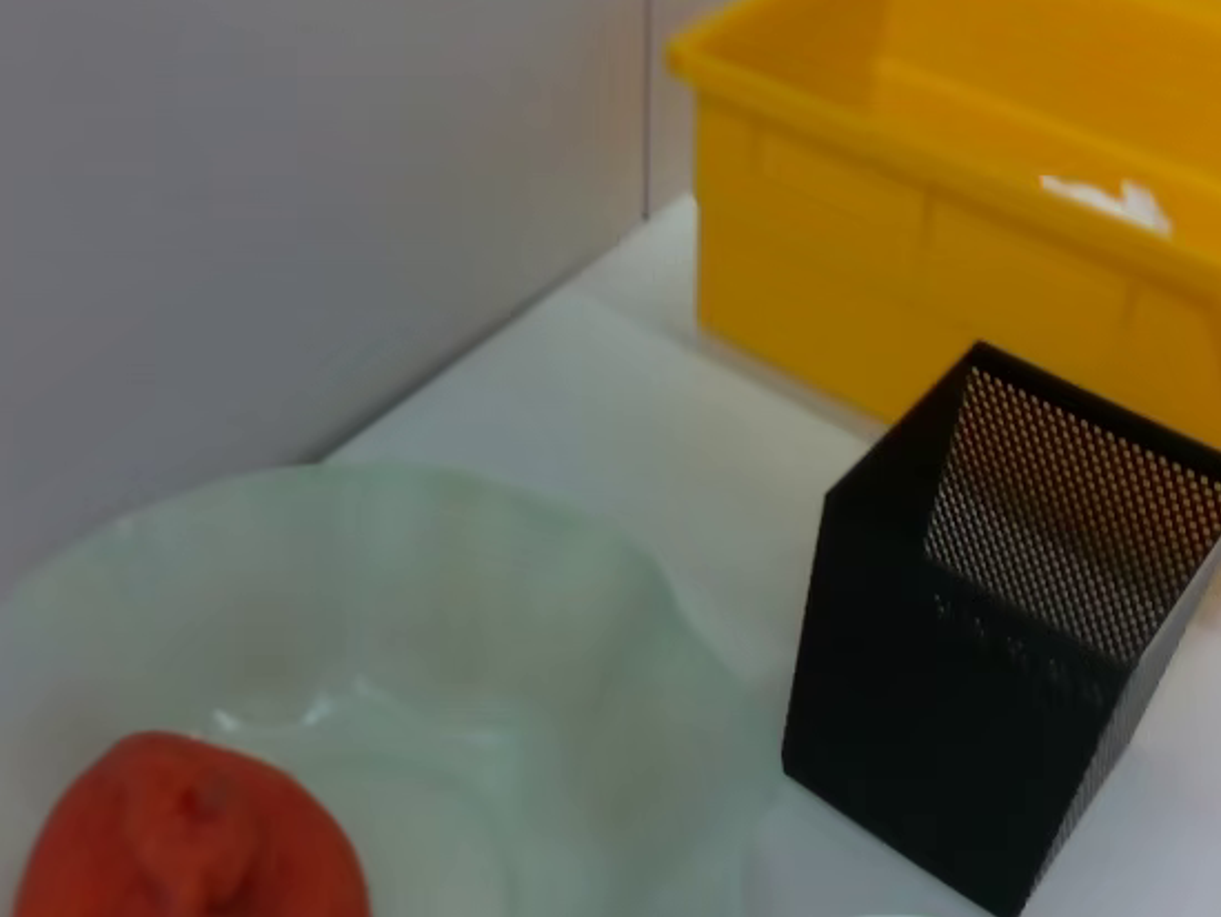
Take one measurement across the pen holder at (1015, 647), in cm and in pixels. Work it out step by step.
Physical size ≈ 12.9 cm
Edges: (870, 832), (1091, 394)
Apparent size = √((1091 − 870)² + (832 − 394)²) = 491 px
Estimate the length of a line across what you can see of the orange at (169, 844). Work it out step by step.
Physical size ≈ 7.1 cm
Edges: (36, 844), (349, 844)
Apparent size = 349 − 36 = 313 px
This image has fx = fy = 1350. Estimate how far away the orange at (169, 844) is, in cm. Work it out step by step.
Depth = focal length × physical size / apparent size = 1350 × 7.1 / 313 = 30.6 cm
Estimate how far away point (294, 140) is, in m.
0.39
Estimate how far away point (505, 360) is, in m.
0.51
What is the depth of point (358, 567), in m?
0.39
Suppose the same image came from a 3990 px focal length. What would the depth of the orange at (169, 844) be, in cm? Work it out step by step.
Depth = focal length × physical size / apparent size = 3990 × 7.1 / 313 = 90.5 cm
